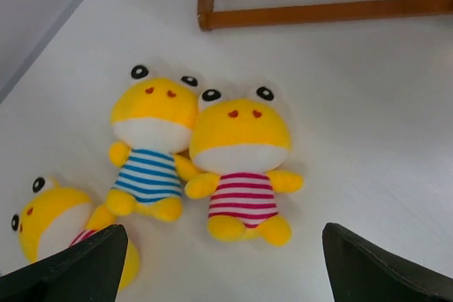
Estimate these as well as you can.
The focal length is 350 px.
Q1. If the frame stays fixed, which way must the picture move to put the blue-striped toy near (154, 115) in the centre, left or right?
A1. Right.

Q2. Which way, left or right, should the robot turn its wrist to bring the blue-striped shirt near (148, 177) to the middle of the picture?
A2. Left.

